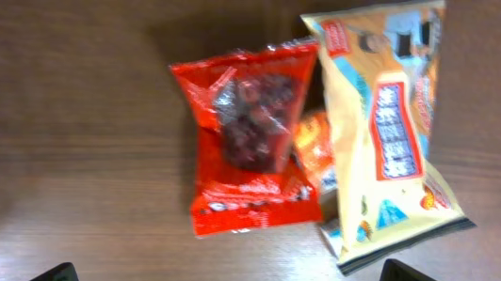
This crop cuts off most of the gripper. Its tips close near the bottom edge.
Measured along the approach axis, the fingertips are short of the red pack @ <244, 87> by 16.4cm.
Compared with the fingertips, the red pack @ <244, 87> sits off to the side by 1.0cm right.
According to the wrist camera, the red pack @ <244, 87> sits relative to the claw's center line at 2.6cm up.
